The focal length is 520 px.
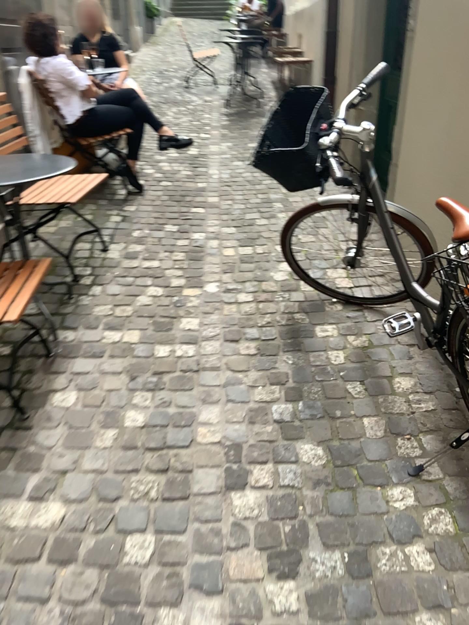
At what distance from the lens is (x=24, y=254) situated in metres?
2.15

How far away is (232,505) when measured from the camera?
1690 millimetres

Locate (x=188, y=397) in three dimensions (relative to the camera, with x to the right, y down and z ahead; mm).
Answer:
(-184, 374, 2119)

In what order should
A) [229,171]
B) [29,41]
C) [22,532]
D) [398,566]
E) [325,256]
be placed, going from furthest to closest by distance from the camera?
[229,171] > [29,41] > [325,256] > [22,532] > [398,566]

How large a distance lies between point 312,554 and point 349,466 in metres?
0.36

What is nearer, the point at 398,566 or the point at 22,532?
the point at 398,566

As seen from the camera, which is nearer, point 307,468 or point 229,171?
point 307,468

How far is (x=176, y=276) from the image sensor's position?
9.68 feet

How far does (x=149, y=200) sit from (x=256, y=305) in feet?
5.33

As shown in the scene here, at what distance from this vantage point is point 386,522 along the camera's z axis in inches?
63.5

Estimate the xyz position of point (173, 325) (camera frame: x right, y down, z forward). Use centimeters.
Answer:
(-29, 9, 255)

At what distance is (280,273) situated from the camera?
2.95 metres

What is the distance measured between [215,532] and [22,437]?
2.65ft

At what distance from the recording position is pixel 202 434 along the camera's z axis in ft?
6.41

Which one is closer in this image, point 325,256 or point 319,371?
point 319,371

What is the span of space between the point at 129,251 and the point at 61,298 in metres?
0.61

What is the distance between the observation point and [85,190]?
9.31ft

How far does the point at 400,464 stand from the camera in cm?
179

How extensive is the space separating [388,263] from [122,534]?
161 cm

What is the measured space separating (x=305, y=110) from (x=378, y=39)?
2.01m

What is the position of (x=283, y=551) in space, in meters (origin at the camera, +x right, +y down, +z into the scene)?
(0.15, 0.73, 1.55)

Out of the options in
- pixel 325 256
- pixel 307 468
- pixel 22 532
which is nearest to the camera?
pixel 22 532

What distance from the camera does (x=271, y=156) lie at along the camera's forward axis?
1.97 metres
